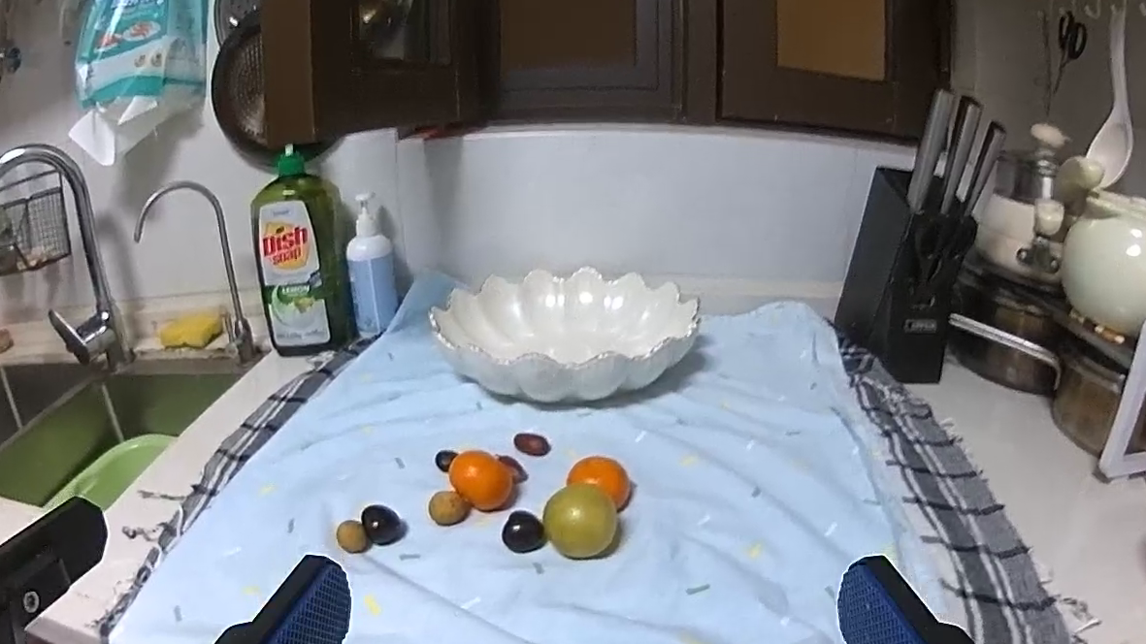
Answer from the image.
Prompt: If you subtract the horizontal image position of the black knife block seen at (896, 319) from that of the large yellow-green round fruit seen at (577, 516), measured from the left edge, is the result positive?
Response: No

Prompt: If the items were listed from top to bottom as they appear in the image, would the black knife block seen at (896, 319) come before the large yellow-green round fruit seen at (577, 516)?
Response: Yes

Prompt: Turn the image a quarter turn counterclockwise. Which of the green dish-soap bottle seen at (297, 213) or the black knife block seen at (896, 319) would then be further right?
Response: The black knife block

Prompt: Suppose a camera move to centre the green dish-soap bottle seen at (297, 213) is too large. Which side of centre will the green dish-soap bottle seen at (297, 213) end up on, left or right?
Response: Right

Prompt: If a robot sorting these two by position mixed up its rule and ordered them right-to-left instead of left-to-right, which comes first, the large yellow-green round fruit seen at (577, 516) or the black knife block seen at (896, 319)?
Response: The black knife block

